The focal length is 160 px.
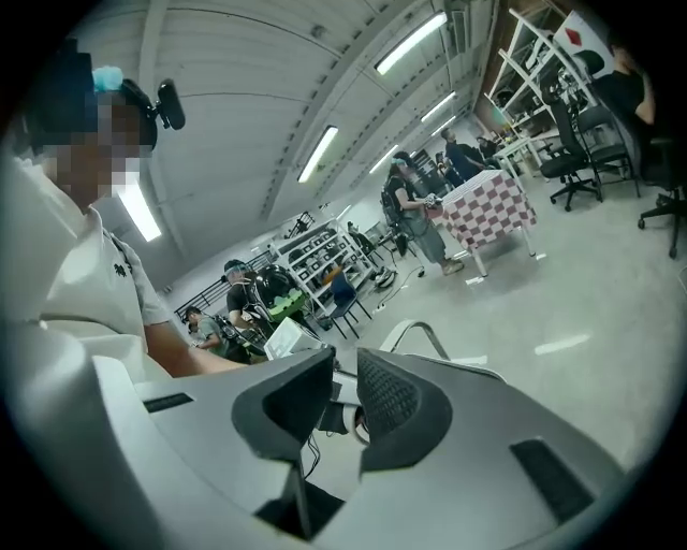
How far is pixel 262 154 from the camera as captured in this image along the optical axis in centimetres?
175.9

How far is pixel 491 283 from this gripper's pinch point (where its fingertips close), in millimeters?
1569

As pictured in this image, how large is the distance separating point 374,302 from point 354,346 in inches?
34.09

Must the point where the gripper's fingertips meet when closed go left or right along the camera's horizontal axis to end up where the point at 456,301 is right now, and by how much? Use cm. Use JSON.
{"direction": "right", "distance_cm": 99.0}

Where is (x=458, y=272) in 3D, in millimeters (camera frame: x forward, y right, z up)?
(1557, 1237, 17)

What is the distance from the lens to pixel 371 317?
83.41 inches

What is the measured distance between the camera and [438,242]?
5.212ft

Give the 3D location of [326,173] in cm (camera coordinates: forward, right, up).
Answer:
(338.1, -41.5, 230.9)

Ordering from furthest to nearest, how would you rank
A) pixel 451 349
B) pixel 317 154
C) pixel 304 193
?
1. pixel 304 193
2. pixel 317 154
3. pixel 451 349

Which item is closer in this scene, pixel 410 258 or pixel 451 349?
pixel 451 349

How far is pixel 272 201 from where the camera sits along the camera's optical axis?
2.690 metres

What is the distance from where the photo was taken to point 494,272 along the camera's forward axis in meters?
1.133

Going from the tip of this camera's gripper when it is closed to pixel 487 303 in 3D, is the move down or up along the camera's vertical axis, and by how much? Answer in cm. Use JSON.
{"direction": "down", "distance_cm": 16.7}

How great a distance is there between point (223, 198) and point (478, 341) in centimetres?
322.3

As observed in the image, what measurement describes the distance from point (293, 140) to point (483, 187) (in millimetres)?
2294

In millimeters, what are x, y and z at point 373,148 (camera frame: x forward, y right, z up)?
(3500, 712, 3174)

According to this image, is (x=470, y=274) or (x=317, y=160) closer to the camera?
(x=470, y=274)

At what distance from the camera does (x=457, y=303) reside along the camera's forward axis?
48.36 inches

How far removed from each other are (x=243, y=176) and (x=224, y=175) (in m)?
0.298

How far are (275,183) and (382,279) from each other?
7.890ft

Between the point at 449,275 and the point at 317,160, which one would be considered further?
the point at 317,160

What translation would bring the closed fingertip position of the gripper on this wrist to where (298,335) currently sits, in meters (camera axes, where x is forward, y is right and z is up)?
(0.096, -0.054, -0.029)

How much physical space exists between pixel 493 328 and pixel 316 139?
2845mm

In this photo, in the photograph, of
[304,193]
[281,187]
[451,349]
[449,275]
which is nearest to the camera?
[451,349]

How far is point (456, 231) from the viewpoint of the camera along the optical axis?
1.149 meters

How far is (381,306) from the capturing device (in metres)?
2.143

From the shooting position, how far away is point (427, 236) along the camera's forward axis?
5.121 feet
